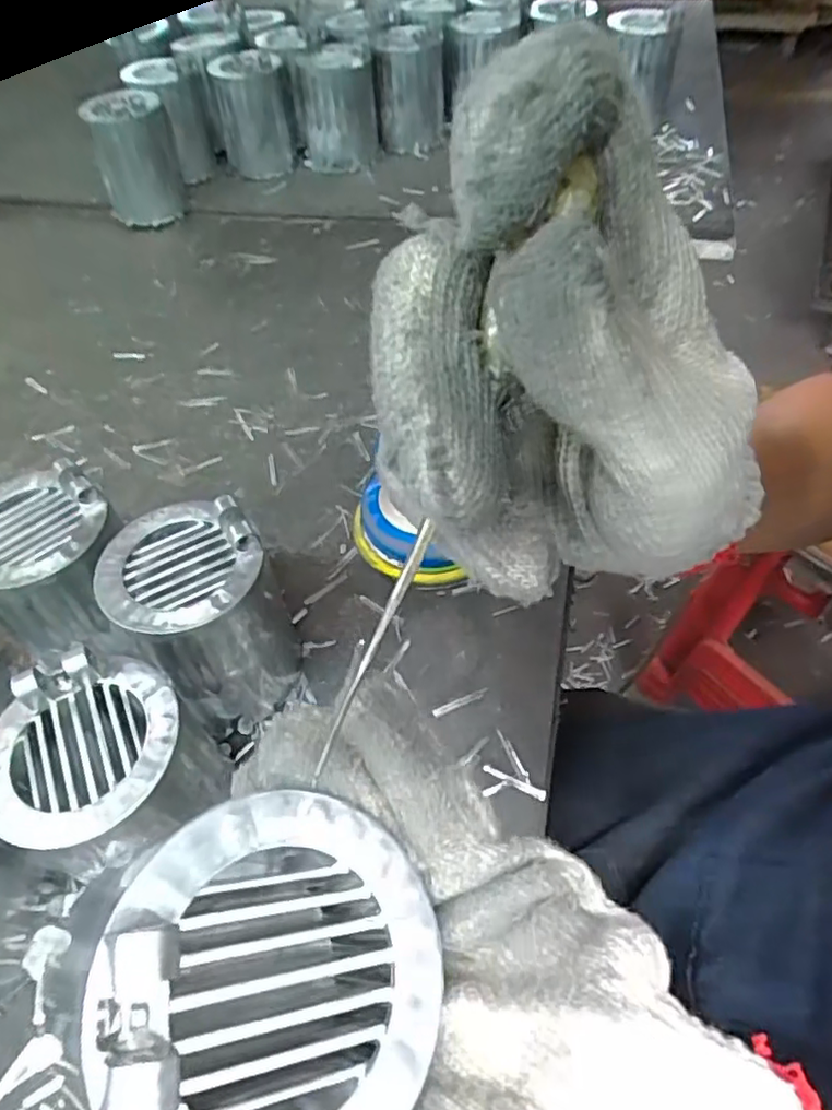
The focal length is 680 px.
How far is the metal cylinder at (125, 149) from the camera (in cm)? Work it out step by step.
Opposite edges: (112, 90), (160, 227)
True size ≈ 16.9 cm
Size in the image = sqrt((160 - 112)^2 + (227 - 90)^2) = 145 px
Distance = focal length * true size / size in the image = 680 * 16.9 / 145 = 79.3 cm
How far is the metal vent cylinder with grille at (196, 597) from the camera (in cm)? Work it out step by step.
Opposite edges: (132, 520), (280, 707)
True size ≈ 13.9 cm
Size in the image = sqrt((280 - 132)^2 + (707 - 520)^2) = 238 px
Distance = focal length * true size / size in the image = 680 * 13.9 / 238 = 39.7 cm
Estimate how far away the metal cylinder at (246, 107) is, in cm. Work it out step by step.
Opposite edges: (241, 50), (271, 179)
True size ≈ 17.0 cm
Size in the image = sqrt((271 - 241)^2 + (179 - 50)^2) = 132 px
Distance = focal length * true size / size in the image = 680 * 17.0 / 132 = 87.6 cm
